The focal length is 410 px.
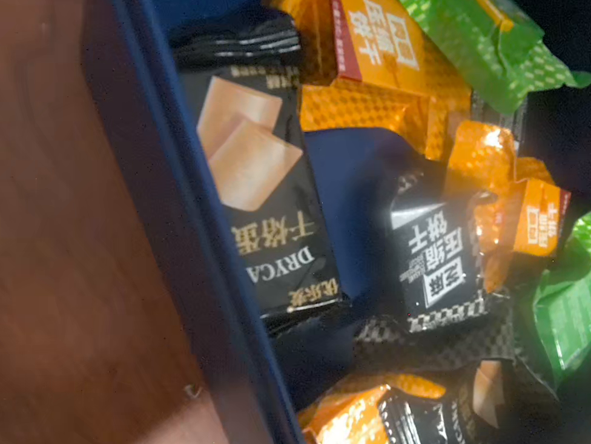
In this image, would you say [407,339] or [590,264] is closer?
[407,339]

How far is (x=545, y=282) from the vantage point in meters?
0.179

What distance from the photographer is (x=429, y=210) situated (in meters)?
0.159

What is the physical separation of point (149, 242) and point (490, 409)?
0.535 ft

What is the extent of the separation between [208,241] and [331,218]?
0.281 feet

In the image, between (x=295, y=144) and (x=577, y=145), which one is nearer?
(x=295, y=144)

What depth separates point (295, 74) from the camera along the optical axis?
0.507ft

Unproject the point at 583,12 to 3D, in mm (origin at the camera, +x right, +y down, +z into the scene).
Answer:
(145, -100, 187)

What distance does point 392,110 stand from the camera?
18.5cm

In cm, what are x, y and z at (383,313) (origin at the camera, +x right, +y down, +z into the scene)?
(3.8, 3.7, 16.8)

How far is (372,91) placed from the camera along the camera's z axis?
0.172 m

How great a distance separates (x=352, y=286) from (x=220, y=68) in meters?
0.089

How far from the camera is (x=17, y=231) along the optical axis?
0.446 ft

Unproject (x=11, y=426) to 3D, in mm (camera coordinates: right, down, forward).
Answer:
(-74, 53, 127)

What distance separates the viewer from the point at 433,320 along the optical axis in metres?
0.153

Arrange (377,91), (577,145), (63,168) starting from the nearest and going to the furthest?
(63,168), (377,91), (577,145)

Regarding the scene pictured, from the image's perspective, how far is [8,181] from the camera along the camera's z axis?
13.7 centimetres

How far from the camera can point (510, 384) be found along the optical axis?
0.184 m

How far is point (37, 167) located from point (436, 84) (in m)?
0.145

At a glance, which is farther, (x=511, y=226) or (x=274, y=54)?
(x=511, y=226)

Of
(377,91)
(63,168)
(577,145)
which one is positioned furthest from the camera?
(577,145)

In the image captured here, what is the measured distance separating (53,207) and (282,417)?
0.303ft

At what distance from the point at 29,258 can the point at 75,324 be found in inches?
0.83
